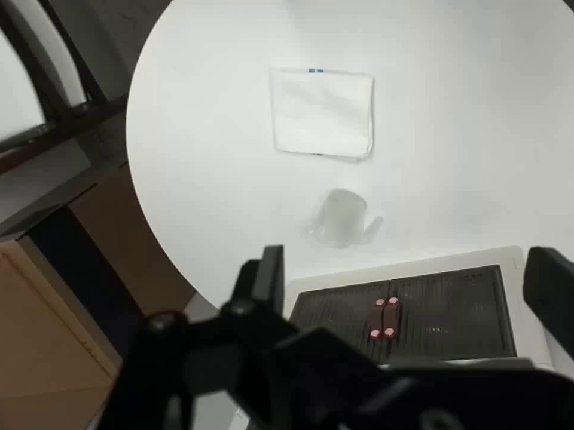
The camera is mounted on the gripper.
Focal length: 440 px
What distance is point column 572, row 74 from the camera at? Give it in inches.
24
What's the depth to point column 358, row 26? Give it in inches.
26
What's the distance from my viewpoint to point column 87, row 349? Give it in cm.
131
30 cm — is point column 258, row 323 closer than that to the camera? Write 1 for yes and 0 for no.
1
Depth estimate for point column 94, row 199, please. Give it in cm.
138
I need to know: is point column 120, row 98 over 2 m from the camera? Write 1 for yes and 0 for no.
0
